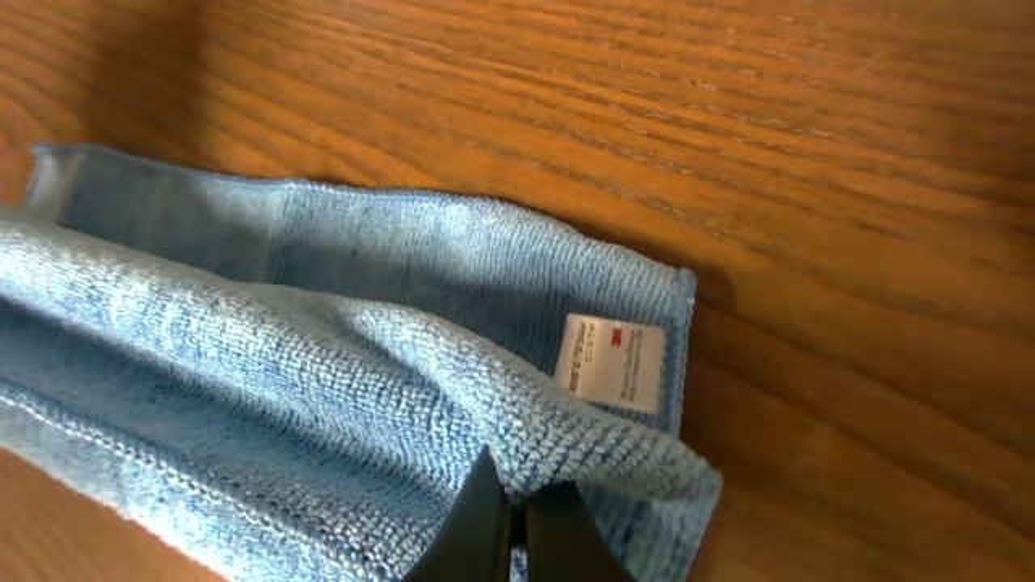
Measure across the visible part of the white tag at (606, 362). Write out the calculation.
True span ≈ 2.7 cm
Edge pixels: (559, 355), (660, 371)
Span in the image = √((660 - 559)² + (371 - 355)²) = 102 px
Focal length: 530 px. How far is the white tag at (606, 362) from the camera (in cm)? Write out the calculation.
Depth = focal length · true span / span in the image = 530 · 2.7 / 102 = 14.0 cm
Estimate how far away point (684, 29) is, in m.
0.161
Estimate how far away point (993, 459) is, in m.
0.117
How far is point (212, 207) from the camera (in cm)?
20.3
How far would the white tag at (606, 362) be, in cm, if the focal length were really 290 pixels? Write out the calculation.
Depth = focal length · true span / span in the image = 290 · 2.7 / 102 = 7.7 cm
